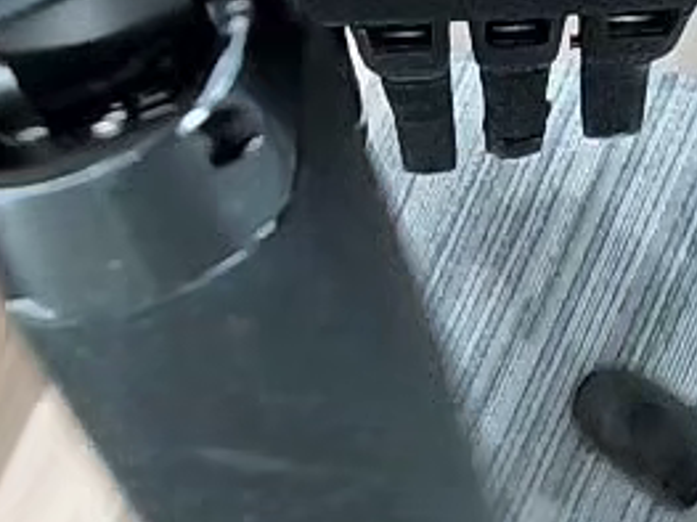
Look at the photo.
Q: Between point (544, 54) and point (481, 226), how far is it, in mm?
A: Roughly 538 millimetres in a straight line.
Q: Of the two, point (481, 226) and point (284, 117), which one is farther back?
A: Point (481, 226) is the more distant one.
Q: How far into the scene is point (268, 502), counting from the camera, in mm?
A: 90 millimetres from the camera.
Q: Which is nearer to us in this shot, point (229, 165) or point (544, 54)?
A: Point (229, 165), I think.
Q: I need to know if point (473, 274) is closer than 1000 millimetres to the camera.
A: yep
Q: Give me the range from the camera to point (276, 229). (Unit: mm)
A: That's 76 millimetres.
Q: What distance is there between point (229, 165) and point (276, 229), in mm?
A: I'd say 8 millimetres.
